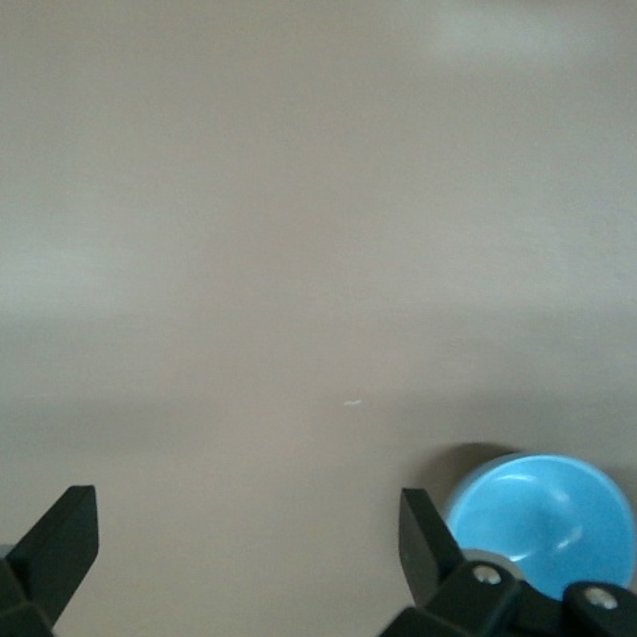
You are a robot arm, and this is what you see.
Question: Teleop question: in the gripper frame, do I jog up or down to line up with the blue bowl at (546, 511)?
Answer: down

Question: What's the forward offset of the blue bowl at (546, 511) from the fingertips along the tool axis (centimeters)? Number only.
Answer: 22.1

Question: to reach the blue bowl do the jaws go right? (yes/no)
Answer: yes

